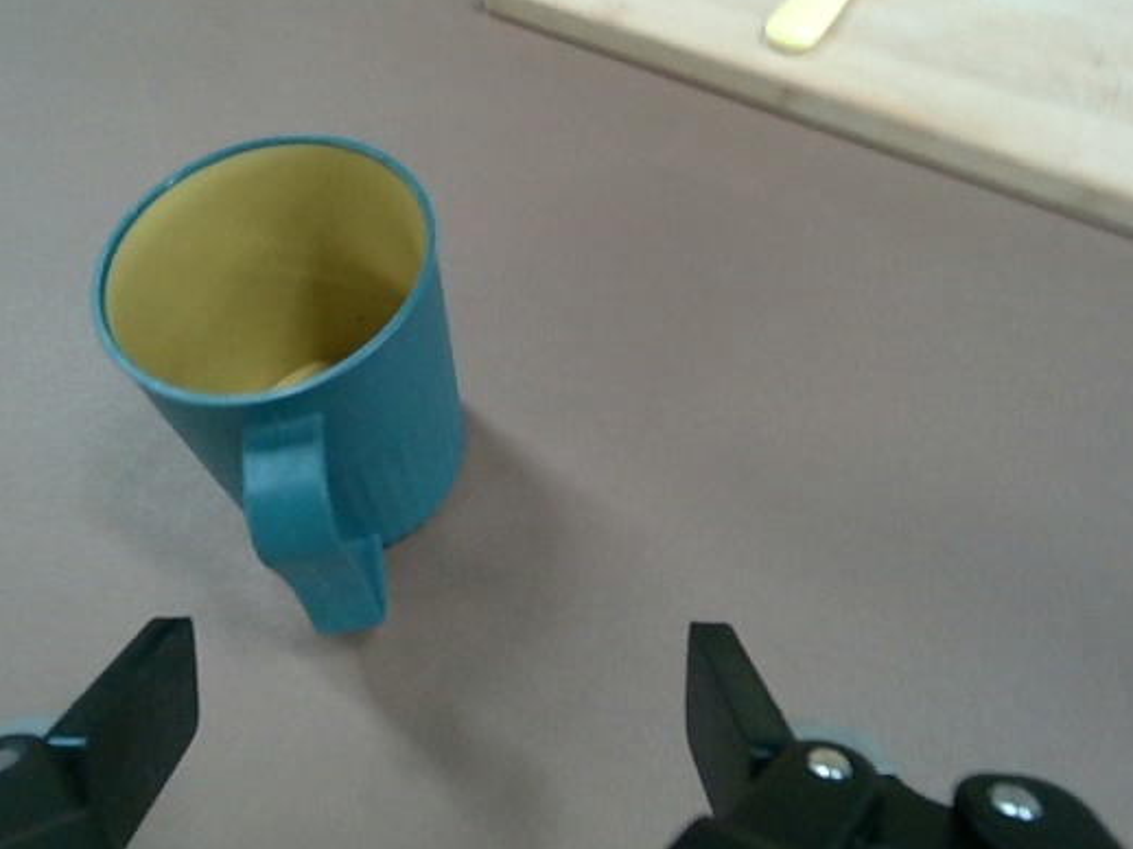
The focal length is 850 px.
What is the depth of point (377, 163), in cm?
21.3
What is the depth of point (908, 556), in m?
0.243
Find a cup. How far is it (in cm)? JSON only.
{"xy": [272, 292], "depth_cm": 25.0}
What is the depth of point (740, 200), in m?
0.329
